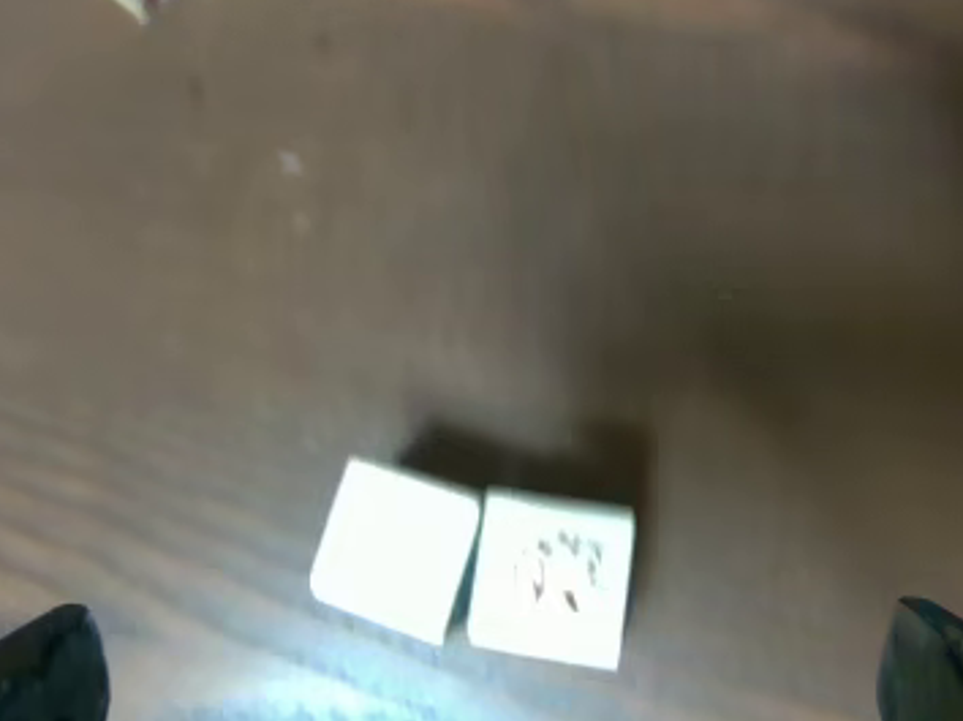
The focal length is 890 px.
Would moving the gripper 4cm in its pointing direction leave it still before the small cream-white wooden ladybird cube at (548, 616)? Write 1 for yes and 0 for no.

1

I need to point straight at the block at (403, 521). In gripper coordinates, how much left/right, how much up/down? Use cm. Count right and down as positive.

-2, 4

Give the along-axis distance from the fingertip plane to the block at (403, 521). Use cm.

8

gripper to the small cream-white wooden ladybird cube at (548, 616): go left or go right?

right

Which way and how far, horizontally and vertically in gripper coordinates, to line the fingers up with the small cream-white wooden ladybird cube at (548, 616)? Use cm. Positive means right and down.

1, 5

